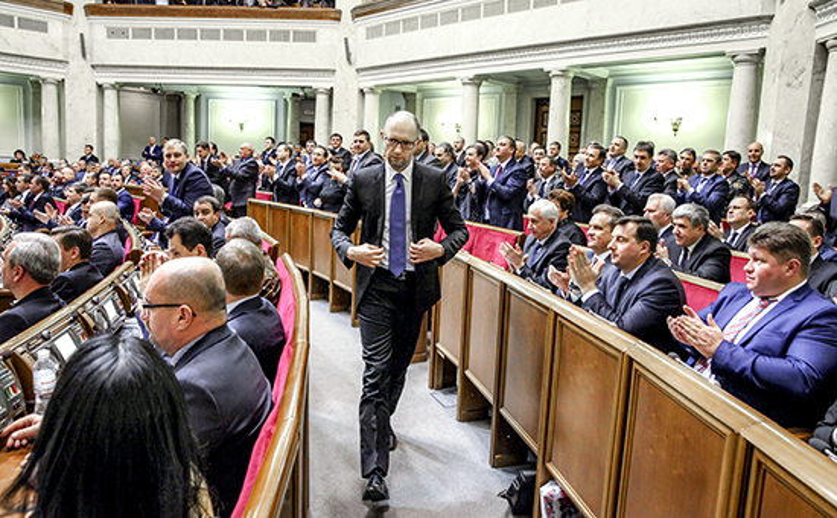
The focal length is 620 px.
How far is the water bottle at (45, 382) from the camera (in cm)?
227.7
